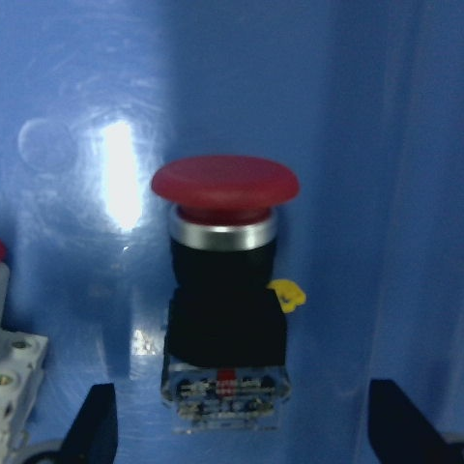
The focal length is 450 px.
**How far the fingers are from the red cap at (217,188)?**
Roughly 8.6 centimetres.

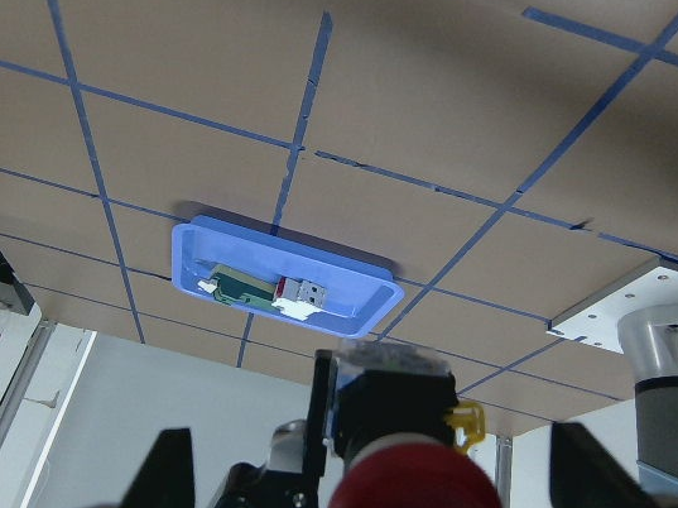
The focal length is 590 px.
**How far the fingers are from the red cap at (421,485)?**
Roughly 2.4 centimetres.

